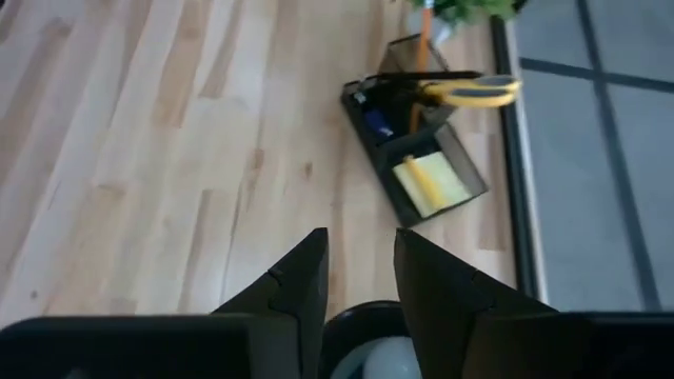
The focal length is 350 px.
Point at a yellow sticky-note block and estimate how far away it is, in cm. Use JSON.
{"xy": [434, 163], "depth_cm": 45.5}
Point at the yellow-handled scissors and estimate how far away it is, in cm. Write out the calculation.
Pixel: (488, 91)
Opposite edges: (429, 96), (517, 89)
Size in the image = √((517 - 429)² + (96 - 89)²) = 88 px
Physical size ≈ 9.1 cm
Depth = focal length · physical size / size in the image = 350 · 9.1 / 88 = 36.2 cm
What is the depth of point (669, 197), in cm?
149.1
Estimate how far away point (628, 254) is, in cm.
136.9
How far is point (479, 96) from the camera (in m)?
0.343
